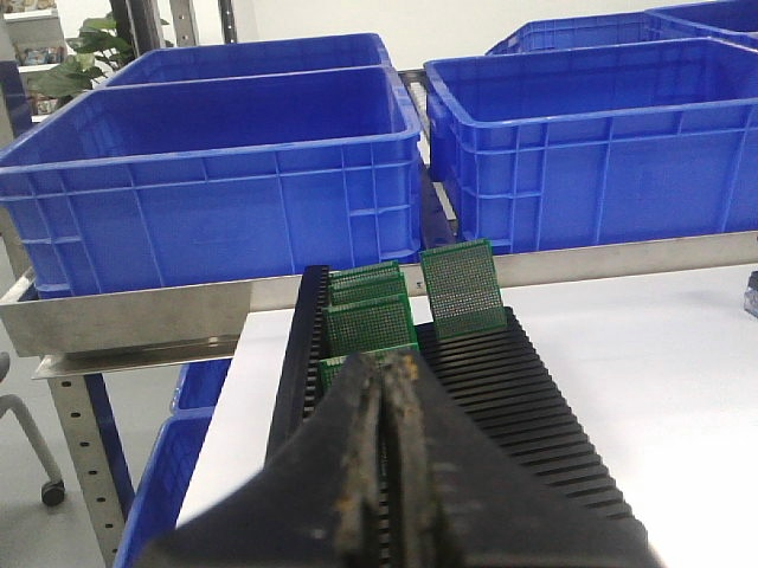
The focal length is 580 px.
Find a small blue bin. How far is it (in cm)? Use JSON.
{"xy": [359, 50], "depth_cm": 108.8}
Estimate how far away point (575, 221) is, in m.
0.621
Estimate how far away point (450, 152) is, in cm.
67.7
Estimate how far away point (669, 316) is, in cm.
54.2
